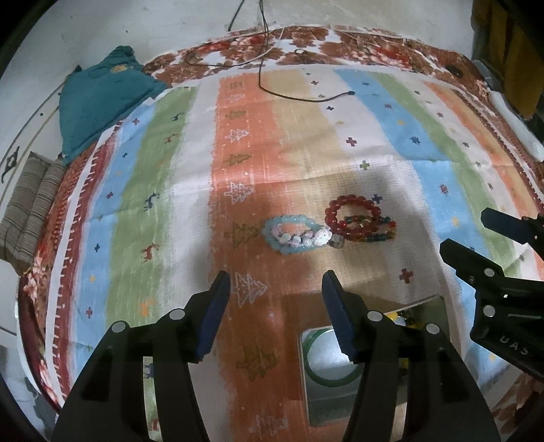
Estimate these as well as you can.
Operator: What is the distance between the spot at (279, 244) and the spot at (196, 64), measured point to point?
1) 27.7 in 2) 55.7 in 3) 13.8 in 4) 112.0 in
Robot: 1)
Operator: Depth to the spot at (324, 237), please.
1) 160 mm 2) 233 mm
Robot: 2)
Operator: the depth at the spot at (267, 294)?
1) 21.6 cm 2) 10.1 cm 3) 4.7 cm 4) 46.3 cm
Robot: 1)
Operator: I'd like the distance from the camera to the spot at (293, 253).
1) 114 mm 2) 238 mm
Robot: 2)
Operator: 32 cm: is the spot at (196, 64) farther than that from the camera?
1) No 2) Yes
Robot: 2)
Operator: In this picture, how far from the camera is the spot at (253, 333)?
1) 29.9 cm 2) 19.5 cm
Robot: 2)
